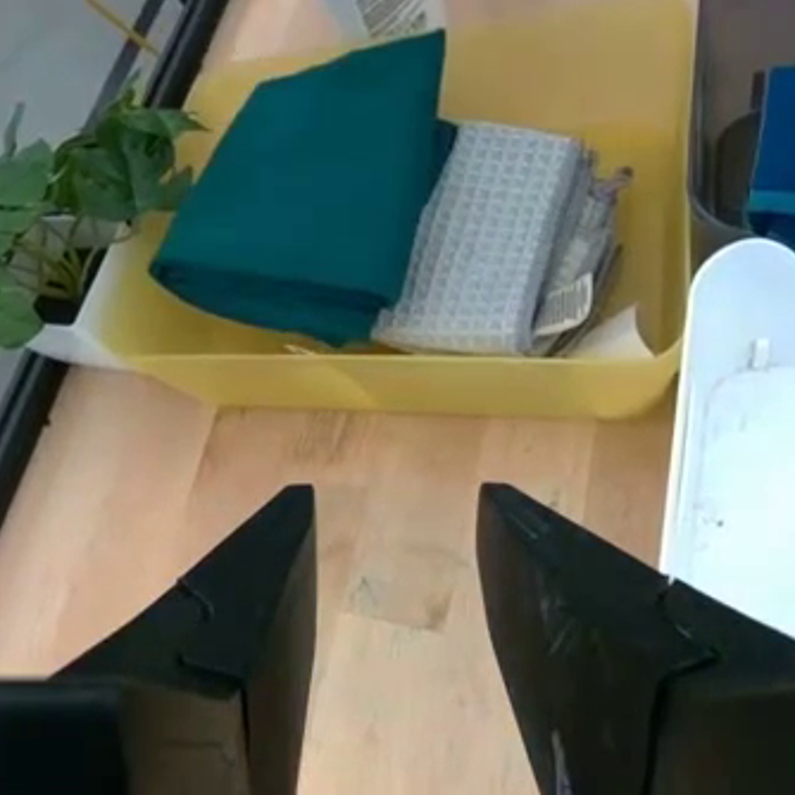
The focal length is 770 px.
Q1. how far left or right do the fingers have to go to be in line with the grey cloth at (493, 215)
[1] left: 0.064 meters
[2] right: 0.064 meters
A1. 2

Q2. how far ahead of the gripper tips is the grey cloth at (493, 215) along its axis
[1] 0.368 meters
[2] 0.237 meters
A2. 2

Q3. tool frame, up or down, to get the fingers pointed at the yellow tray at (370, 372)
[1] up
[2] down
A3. 2

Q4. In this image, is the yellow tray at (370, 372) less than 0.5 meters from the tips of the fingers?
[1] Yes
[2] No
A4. 1

